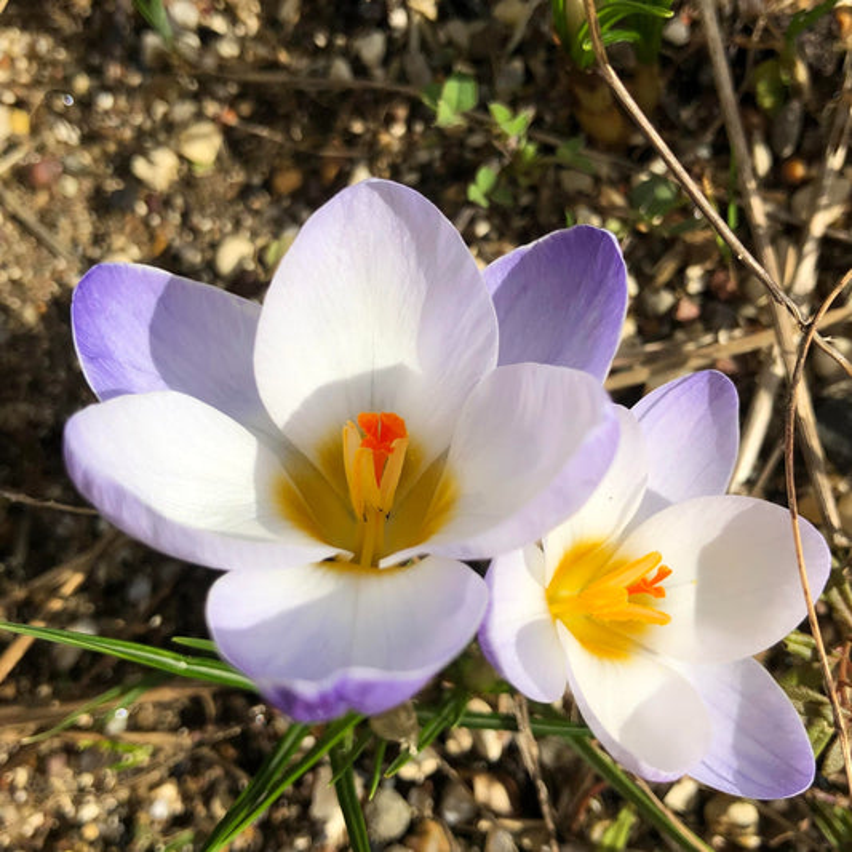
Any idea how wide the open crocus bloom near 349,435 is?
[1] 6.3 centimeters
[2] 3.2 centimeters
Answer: 1
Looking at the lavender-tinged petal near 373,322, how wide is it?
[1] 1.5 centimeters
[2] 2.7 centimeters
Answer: 2
